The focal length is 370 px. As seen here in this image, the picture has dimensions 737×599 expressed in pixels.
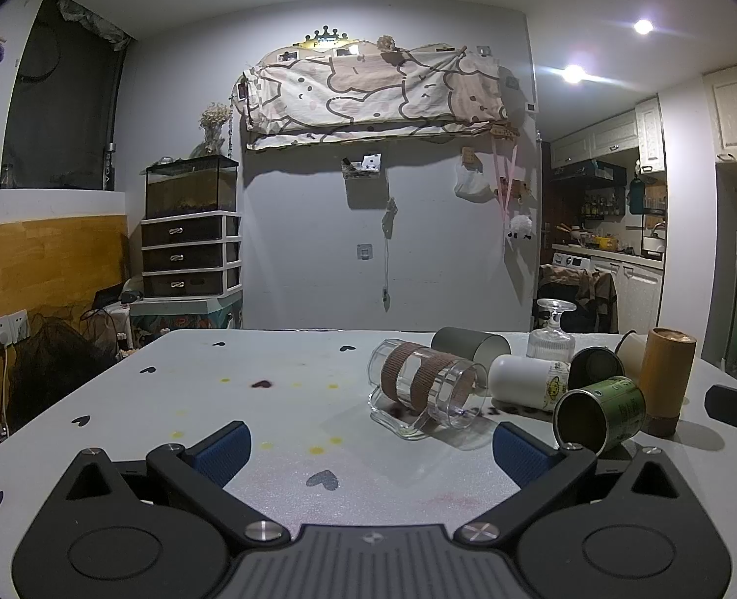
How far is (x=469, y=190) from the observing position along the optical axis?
1250mm

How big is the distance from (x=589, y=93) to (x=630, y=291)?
131.5 cm

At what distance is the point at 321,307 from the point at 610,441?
115.8 centimetres

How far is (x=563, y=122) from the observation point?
240.8cm

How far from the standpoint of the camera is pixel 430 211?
1275 mm

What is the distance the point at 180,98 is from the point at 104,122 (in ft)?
1.211

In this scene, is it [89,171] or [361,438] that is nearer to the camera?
[361,438]

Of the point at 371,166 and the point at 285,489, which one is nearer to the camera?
the point at 285,489

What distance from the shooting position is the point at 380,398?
1.463ft

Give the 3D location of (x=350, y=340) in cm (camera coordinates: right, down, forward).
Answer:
(-3.3, 7.7, 68.9)

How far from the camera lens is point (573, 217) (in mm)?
3171

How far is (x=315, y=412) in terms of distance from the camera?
41.3 centimetres

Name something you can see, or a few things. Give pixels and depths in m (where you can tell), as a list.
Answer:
- green cup [601, 413]
- white table [275, 374]: 0.520 m

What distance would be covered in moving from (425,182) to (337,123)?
0.379 metres

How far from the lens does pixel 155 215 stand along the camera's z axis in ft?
3.639

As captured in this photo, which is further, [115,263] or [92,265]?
[115,263]

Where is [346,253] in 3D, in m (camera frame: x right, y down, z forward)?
(-0.078, -0.168, 1.314)

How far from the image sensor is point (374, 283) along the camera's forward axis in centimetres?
133.2
